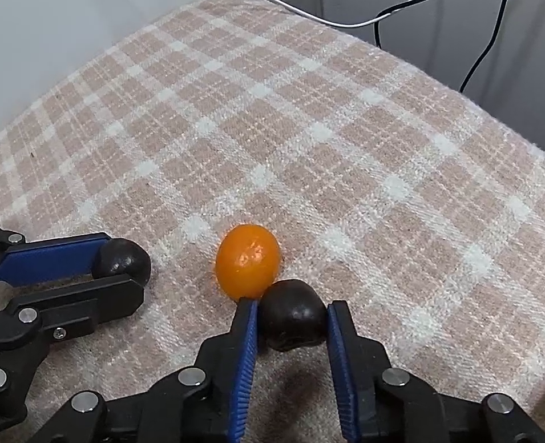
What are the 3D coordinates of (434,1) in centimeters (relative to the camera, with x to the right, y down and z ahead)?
(15.7, -21.8, 27.1)

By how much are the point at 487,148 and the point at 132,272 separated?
176mm

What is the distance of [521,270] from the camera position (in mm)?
120

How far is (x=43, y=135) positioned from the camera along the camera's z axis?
20.9cm

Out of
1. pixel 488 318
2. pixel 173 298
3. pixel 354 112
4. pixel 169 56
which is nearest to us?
pixel 488 318

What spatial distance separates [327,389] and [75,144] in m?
0.199

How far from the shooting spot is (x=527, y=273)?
0.119 metres

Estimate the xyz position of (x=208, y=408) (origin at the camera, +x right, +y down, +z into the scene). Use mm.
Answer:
(-15, 43, 72)

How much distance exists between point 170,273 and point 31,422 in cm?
10.1

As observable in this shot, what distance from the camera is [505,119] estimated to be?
0.293 metres

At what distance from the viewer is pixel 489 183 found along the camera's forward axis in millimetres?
143

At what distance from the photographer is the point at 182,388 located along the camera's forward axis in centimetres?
7.4

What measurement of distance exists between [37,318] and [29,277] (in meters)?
0.045

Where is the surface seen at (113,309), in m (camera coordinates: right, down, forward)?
(-0.061, 0.034, 0.123)

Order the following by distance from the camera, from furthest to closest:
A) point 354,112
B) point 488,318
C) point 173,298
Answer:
point 354,112
point 173,298
point 488,318

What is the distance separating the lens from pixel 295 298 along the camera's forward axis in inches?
4.44

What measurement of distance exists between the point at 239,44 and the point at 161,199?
0.424 feet

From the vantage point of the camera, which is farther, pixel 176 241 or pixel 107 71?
pixel 107 71

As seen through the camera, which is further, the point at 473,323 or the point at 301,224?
the point at 301,224

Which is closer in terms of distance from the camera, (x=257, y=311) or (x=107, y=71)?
(x=257, y=311)

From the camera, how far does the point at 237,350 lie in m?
0.090

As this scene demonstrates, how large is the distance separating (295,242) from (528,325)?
10.4 centimetres

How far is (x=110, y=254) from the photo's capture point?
0.132 meters
